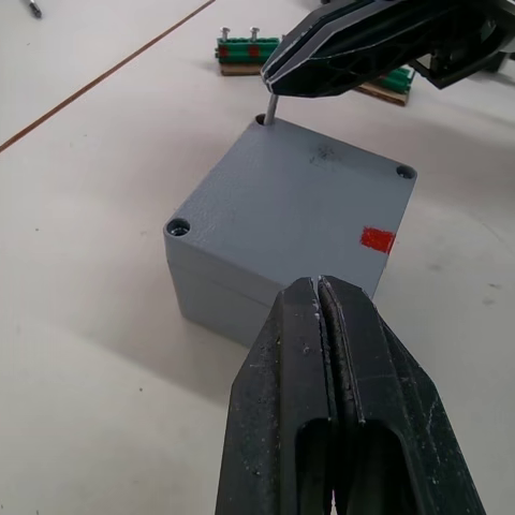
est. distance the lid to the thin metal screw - 48 mm
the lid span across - 71 mm
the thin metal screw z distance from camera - 173 mm
